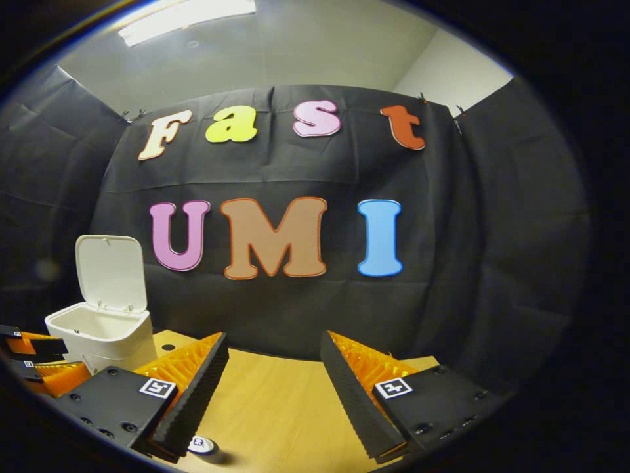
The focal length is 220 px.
Operator: Depth reading at point column 445, row 203 (mm)?
Robot: Its depth is about 705 mm.
Operator: Which has the larger distance to the camera, point column 314, row 97 or point column 212, row 236?
Robot: Point column 314, row 97.
Operator: From where the camera stands, is point column 315, row 373 or point column 441, row 173 closer?
Robot: It's point column 315, row 373.
Operator: How far from the camera would you say point column 407, row 347 is (mm)?
Robot: Approximately 635 mm.
Operator: For this image, determine the depth of point column 299, row 348. Report lengths in mm.
Robot: The camera is 651 mm from point column 299, row 348.
Operator: What is the direct line distance between point column 315, row 373 and point column 445, row 203 (mm)?
Robot: Roughly 806 mm in a straight line.
